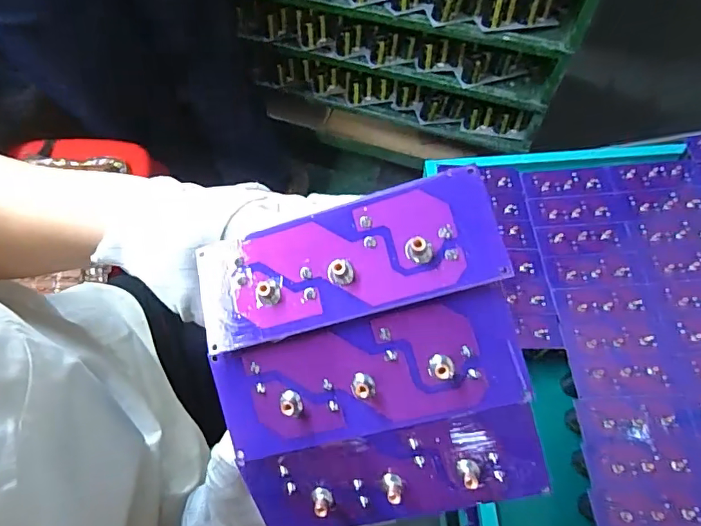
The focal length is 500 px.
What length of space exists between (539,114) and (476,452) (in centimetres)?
97.2

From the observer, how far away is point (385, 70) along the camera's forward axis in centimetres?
111.0

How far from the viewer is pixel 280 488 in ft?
0.77

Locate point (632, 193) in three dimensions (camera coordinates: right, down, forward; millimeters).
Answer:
(447, -109, 844)

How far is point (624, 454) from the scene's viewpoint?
25.29 inches

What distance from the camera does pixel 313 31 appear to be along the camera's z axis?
108.7cm

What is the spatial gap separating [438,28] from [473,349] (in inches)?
35.25

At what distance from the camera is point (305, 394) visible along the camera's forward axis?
0.23 meters

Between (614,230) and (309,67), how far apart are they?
739 millimetres

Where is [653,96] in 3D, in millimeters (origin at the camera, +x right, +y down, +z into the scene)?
(855, -469, 1521)

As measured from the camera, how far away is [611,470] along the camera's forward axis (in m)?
0.63

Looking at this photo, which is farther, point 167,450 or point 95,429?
point 167,450

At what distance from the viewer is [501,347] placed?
21.5cm

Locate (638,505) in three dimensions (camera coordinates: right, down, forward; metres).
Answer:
(0.344, 0.292, 0.613)

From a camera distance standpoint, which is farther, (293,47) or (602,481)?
(293,47)

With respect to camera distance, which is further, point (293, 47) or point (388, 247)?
point (293, 47)

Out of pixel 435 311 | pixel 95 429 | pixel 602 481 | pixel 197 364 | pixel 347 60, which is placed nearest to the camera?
pixel 435 311

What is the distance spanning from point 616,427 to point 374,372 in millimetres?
568

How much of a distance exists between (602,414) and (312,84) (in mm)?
918

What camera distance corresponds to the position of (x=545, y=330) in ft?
2.37

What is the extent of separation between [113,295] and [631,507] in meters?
0.64

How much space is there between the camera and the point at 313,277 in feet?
0.74

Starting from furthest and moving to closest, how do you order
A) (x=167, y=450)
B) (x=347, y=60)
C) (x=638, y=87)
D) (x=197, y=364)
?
(x=638, y=87) > (x=347, y=60) > (x=197, y=364) > (x=167, y=450)
